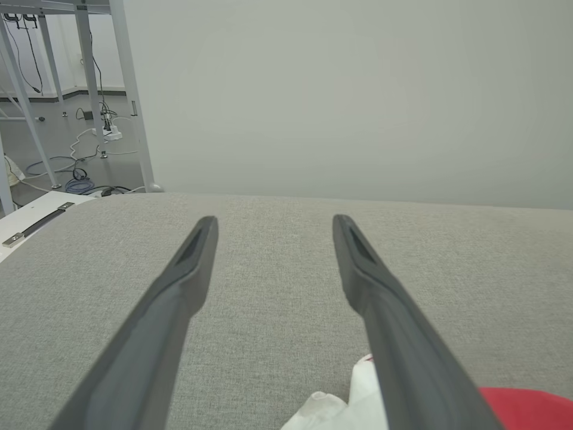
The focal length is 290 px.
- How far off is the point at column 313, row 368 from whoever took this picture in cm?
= 24.4
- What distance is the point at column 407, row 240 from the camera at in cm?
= 39.6
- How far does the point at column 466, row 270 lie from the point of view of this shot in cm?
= 35.1
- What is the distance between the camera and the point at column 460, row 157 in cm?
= 68.0
